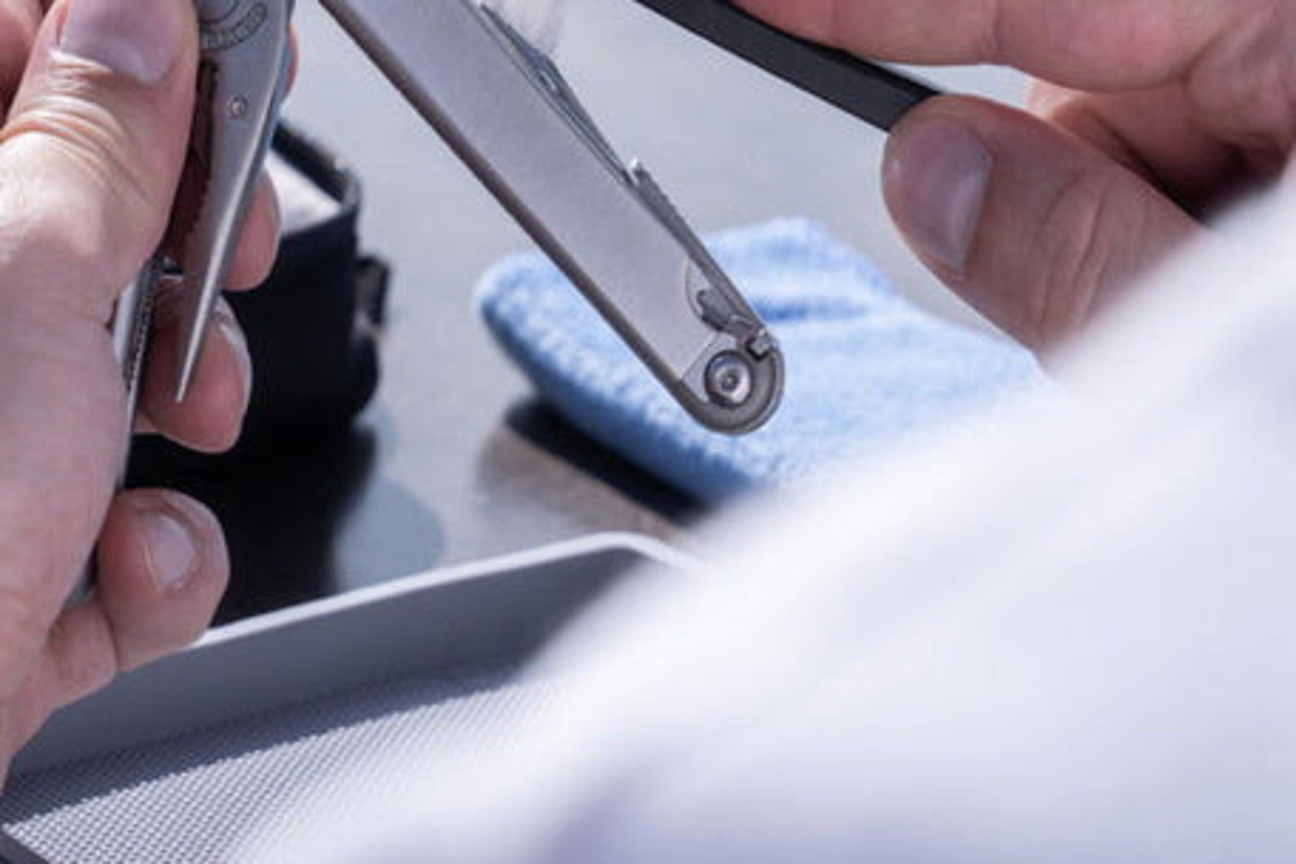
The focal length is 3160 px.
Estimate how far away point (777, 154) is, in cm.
70.5
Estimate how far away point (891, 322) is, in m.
0.605
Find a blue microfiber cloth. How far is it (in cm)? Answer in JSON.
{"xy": [822, 351], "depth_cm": 59.1}
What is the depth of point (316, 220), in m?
0.542
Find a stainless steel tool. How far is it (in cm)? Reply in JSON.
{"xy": [430, 61], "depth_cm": 43.4}
